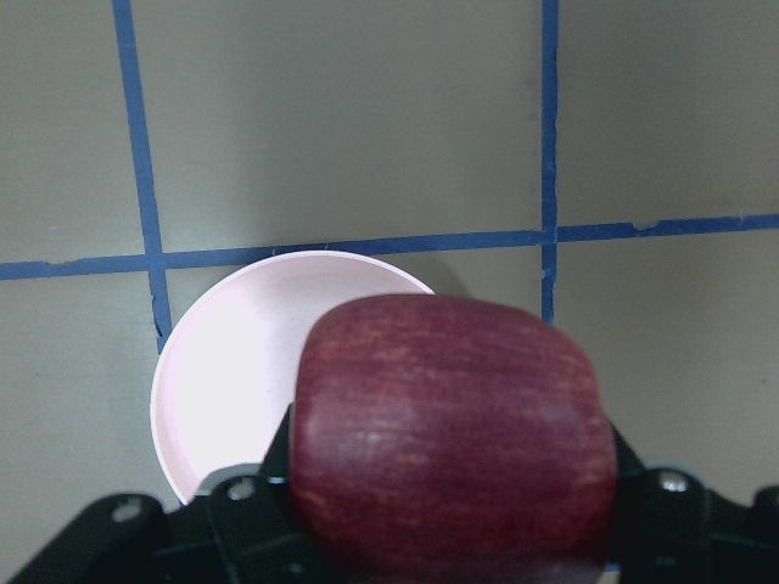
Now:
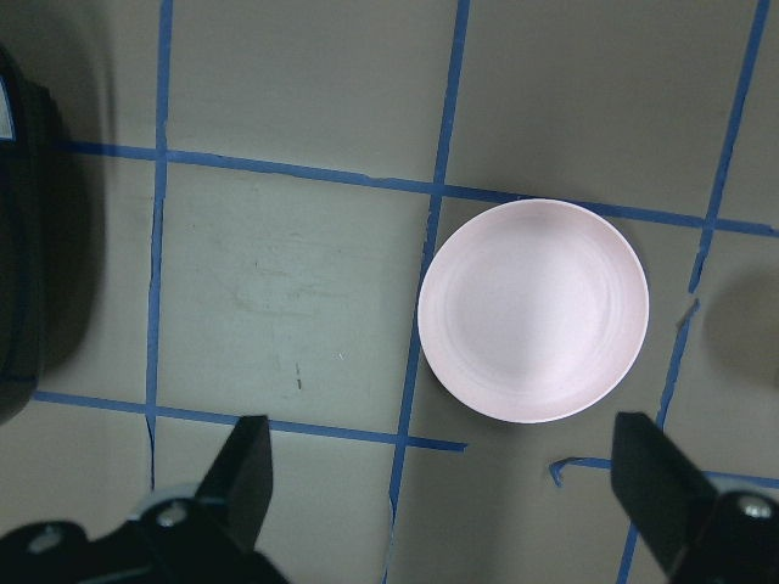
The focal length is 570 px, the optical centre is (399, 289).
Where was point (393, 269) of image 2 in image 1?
[122, 384]
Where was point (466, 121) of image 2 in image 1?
[169, 159]
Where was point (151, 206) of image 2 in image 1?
out of view
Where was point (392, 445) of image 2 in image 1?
out of view
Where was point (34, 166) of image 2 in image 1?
out of view
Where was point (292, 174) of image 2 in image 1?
out of view
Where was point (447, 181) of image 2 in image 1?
[166, 249]
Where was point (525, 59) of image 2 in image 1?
[230, 56]
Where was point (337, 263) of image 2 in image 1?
[39, 391]
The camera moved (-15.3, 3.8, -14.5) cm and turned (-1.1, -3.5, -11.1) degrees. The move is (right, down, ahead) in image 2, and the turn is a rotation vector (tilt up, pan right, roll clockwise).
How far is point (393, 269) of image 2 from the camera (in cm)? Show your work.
In image 1: (122, 384)
Lens distortion: small
Corrected for the turn = (122, 384) rotated by (1.1, 3.5, 11.1) degrees = (153, 320)
Parallax in x = 153 - 393 = -240 px
Pixels from centre = 153 - 399 = -246 px
Depth = (focal length * move right - pixels from centre * move ahead) / parallax = (570 * (-15.3) - (-246) * (-14.5)) / (-240) = (-8721 - 3567) / (-240) = -12288 / (-240) = 51.2 cm
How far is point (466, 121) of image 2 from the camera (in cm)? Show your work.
In image 1: (169, 159)
Lens distortion: small
Corrected for the turn = (169, 159) rotated by (1.1, 3.5, 11.1) degrees = (237, 112)
Parallax in x = 237 - 466 = -229 px
Pixels from centre = 237 - 399 = -162 px
Depth = (focal length * move right - pixels from centre * move ahead) / parallax = (570 * (-15.3) - (-162) * (-14.5)) / (-229) = (-8721 - 2349) / (-229) = -11070 / (-229) = 48.3 cm
